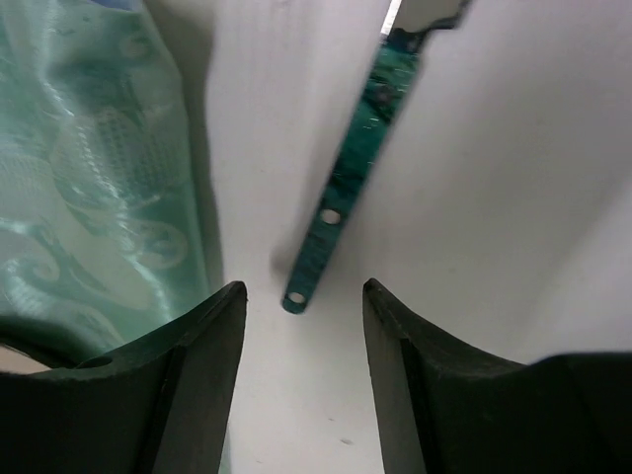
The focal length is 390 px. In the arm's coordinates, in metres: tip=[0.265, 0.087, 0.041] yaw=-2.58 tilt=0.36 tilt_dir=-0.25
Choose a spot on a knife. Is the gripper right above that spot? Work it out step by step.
Knife: at (411, 20)
Going straight down, the gripper lands at: (312, 270)
Gap right in the picture ≈ 0.029 m
Gap up in the picture ≈ 0.089 m
Picture right, in the arm's axes = (cos(yaw), sin(yaw)) = (cos(-2.58), sin(-2.58)) = (-0.846, -0.533)
Picture up, in the arm's axes = (-sin(yaw), cos(yaw)) = (0.533, -0.846)
Move = gap right × picture right + gap up × picture up = 0.029 × (-0.846, -0.533) + 0.089 × (0.533, -0.846) = (0.023, -0.091) m
Target = tip + move = (0.265, 0.087) + (0.023, -0.091) = (0.288, -0.004) m
Length of the move = √(0.023² + (-0.091)²) = 0.094 m
Lined up (within 0.02 m)? 0.094 ≥ 0.02, so no
